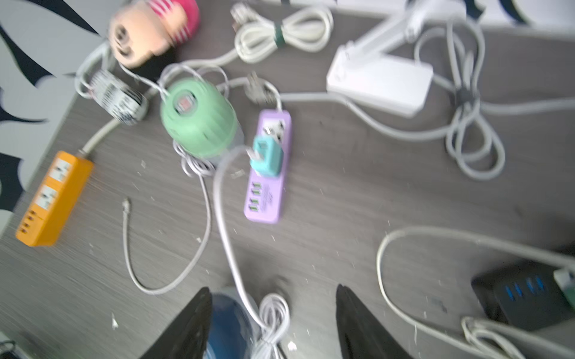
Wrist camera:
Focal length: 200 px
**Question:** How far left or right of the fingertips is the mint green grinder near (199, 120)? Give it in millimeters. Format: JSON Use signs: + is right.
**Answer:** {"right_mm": -94}

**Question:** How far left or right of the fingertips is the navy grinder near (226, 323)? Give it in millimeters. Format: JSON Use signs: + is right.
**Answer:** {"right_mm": -51}

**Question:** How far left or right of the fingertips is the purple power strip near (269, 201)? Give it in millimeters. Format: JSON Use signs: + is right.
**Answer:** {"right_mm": -12}

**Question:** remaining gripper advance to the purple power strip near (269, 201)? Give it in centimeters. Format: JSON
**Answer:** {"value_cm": 17.8}

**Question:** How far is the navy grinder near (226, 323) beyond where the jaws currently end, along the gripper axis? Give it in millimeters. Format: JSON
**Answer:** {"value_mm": 58}

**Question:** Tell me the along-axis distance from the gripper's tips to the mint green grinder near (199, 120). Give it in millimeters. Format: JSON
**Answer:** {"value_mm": 179}

